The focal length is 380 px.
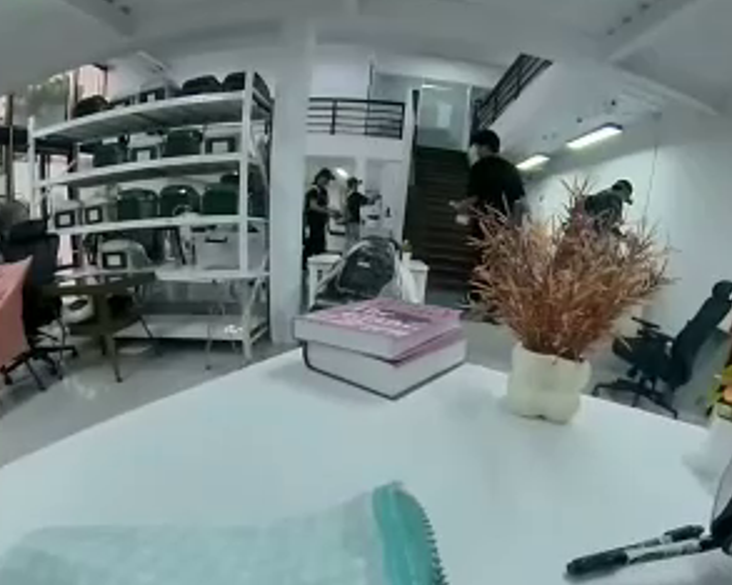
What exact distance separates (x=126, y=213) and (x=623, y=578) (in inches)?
133.61

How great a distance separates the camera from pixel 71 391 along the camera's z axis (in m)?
2.096

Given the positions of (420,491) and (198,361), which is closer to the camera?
(420,491)

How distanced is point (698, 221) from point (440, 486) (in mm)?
4023

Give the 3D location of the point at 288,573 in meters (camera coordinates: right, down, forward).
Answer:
(-0.049, 0.154, 0.171)

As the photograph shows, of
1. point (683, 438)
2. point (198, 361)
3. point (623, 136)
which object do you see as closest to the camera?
point (683, 438)

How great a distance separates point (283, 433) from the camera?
348mm

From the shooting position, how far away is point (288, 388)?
45.8 centimetres

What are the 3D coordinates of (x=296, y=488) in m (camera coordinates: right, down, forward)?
(-0.058, 0.148, 0.263)

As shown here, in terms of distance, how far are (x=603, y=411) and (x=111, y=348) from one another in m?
2.784

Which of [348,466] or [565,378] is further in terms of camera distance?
[565,378]

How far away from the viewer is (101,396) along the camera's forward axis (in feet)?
6.679

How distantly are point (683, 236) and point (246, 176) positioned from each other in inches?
148.01

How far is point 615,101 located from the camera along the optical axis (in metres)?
3.729

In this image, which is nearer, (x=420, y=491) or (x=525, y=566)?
(x=525, y=566)

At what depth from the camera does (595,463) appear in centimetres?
31.1

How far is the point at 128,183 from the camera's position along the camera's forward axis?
121.94 inches

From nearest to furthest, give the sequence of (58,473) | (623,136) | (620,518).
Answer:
1. (620,518)
2. (58,473)
3. (623,136)

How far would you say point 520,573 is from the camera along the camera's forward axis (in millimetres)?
178

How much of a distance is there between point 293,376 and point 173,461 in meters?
0.222

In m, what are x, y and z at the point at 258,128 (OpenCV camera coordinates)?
(-0.837, -1.313, 3.054)

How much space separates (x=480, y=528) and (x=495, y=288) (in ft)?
0.927

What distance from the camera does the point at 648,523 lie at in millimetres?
217
